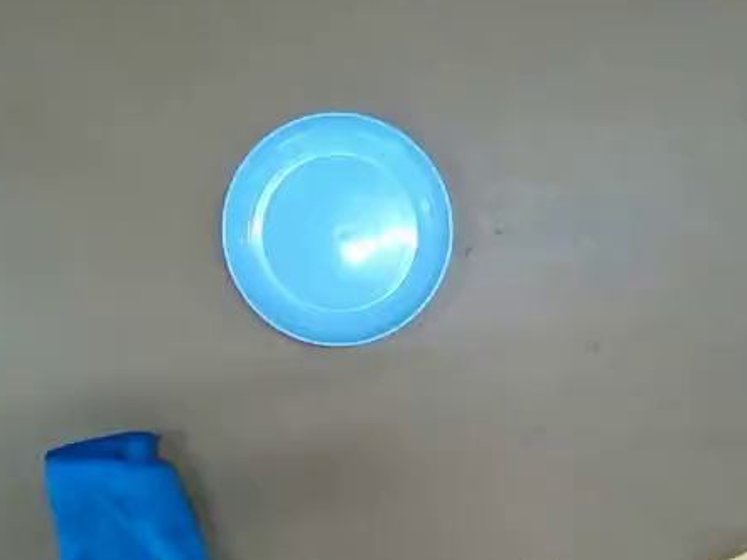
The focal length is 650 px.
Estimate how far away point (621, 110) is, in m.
0.57
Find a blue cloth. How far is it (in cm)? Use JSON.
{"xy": [120, 520], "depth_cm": 57.8}
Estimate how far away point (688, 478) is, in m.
0.61
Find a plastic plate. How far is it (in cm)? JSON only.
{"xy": [338, 228], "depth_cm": 57.7}
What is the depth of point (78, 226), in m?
0.58
